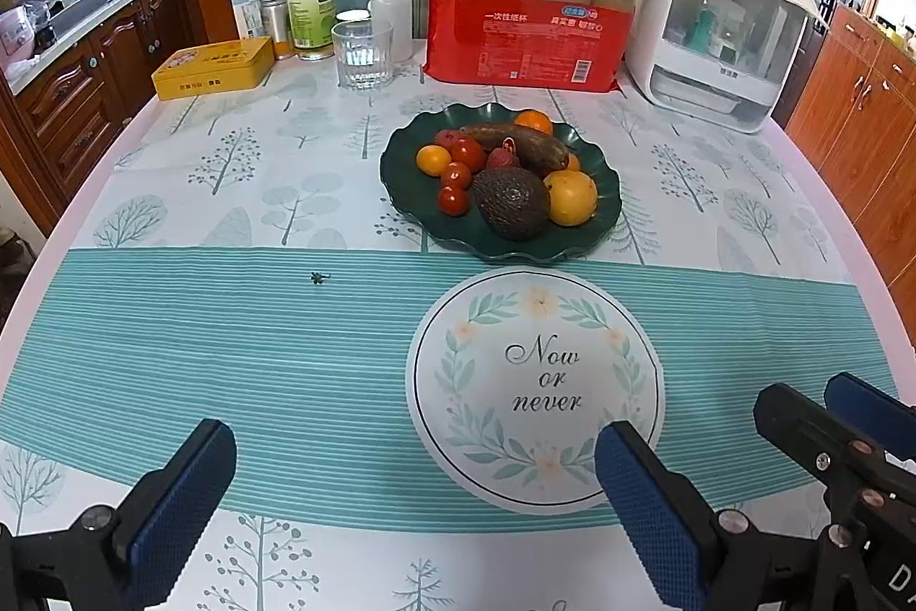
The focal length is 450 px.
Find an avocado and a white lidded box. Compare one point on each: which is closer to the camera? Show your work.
Avocado: at (511, 202), depth ≈ 35.0 cm
White lidded box: at (724, 29), depth ≈ 43.5 cm
Depths: 35.0 < 43.5
Closer to the camera: avocado
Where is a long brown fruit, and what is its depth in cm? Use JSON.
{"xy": [515, 144], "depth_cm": 41.7}
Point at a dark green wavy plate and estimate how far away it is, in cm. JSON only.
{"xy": [406, 188], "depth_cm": 41.2}
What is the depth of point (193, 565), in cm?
23.4
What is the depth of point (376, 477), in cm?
27.6
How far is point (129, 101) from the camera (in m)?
1.395
